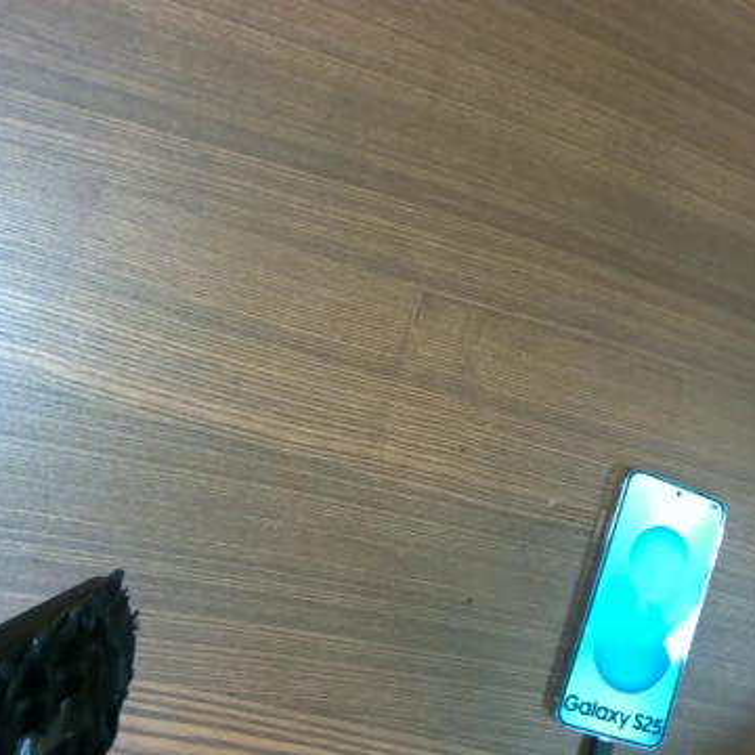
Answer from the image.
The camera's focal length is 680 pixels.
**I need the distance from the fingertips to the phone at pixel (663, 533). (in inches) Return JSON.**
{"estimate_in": 12.8}

